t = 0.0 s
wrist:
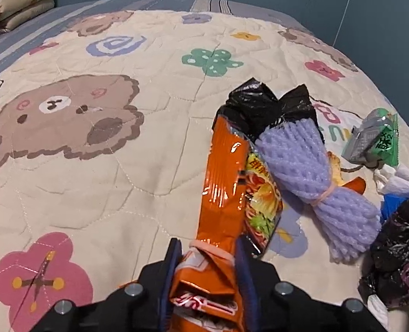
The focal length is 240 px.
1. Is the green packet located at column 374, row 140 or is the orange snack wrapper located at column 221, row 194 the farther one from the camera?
The green packet is further.
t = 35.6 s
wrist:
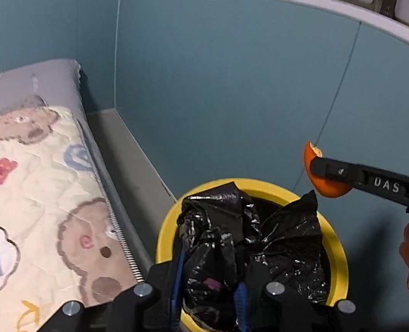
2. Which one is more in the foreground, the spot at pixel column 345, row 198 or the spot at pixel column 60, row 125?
The spot at pixel column 345, row 198 sits closer.
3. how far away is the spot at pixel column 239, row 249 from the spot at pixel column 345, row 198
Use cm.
Approximately 38 cm.
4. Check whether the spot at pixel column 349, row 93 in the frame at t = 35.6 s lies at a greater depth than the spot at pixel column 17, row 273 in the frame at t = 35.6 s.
Yes
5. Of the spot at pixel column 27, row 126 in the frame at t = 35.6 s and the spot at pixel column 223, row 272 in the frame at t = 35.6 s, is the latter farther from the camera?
No
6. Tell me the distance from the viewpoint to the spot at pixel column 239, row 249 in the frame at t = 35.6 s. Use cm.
Around 10 cm.
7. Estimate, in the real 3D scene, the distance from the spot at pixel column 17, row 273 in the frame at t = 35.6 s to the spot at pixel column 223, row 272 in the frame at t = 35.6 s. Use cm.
31 cm or so.
